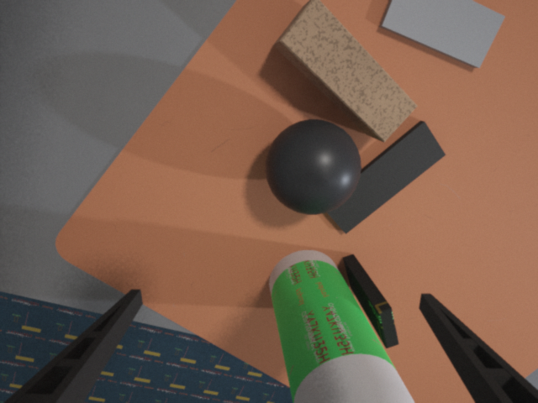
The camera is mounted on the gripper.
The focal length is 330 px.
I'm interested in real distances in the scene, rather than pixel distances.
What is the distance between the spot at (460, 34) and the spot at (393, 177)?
9.6 cm
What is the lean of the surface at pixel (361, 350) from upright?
1°
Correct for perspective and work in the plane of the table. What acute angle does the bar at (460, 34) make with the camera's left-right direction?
19°
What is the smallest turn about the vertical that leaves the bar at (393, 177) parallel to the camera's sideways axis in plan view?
41°
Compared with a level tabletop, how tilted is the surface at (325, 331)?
90°
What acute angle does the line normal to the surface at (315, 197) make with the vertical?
22°
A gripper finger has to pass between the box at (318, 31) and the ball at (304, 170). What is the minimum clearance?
1.1 cm
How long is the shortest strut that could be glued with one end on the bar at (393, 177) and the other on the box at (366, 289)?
2.2 cm
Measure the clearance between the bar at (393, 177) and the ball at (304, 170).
1.4 cm
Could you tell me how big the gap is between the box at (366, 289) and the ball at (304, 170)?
6.0 cm
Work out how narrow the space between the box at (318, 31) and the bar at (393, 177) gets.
1.8 cm
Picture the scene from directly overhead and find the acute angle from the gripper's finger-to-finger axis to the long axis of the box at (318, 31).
41°
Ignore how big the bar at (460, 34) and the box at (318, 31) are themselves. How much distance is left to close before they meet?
2.3 cm
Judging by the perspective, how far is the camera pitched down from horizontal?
68°
